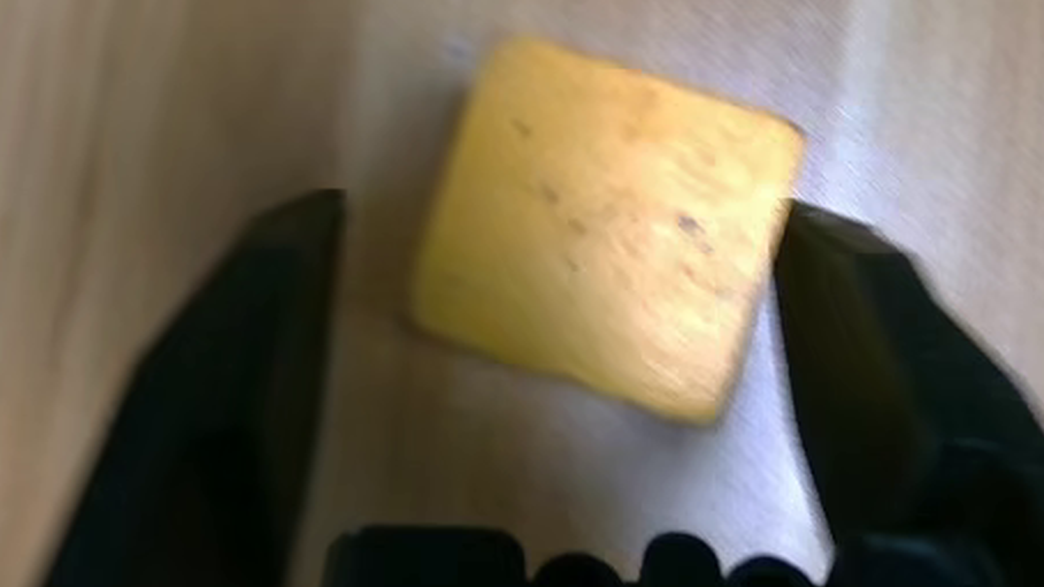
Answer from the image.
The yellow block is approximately 1.3 inches in width.
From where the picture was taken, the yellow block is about 3.7 inches away.
